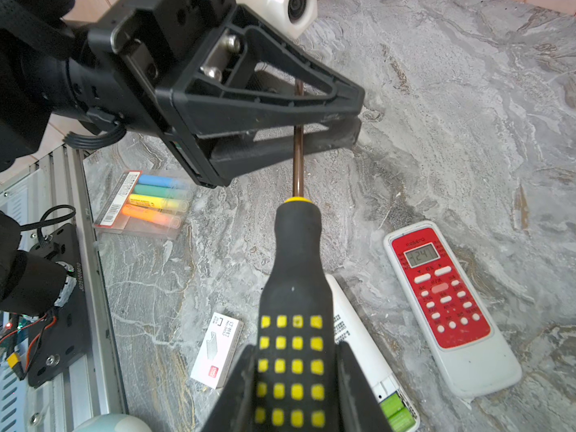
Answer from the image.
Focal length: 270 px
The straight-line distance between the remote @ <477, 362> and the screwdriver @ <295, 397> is 8.4 inches.
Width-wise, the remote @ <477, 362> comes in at 2.2 inches.
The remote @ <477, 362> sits 8.2 inches from the camera.
